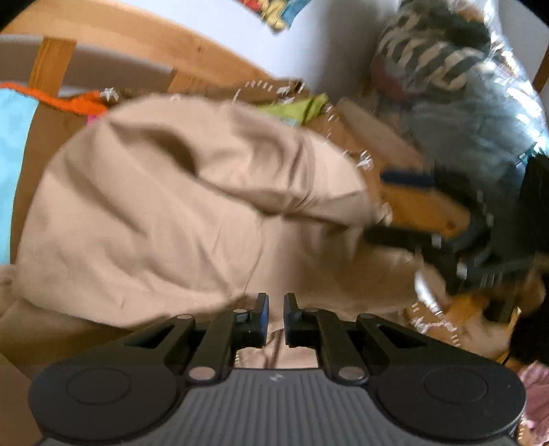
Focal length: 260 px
In this picture, how far from the camera is the surface at column 420, row 248? (Unit: inches) Reply in plain English. Seen from the camera, the surface at column 420, row 248 lies at a depth of 6.1 in.
Let me know whether the surface at column 373, row 116 is farther from the camera than 30 in. True or false? False
What distance separates the surface at column 109, row 64 from the camera? (Unit: inches) Reply in plain English. The camera is separated from the surface at column 109, row 64 by 7.9 in.
Please compute the straight-line distance between the surface at column 141, row 358 and the surface at column 457, row 74. (Unit: inches) Reply in plain English. As the crow flies, the surface at column 141, row 358 to the surface at column 457, row 74 is 21.4 in.
what's the real distance the surface at column 406, row 153 to the surface at column 438, row 409
(Unit: inches) Reply in plain English. The actual distance between the surface at column 406, row 153 and the surface at column 438, row 409 is close to 21.5 in.
From the camera's viewpoint, is the surface at column 141, row 358 closer in than the surface at column 457, row 74? True or false? True
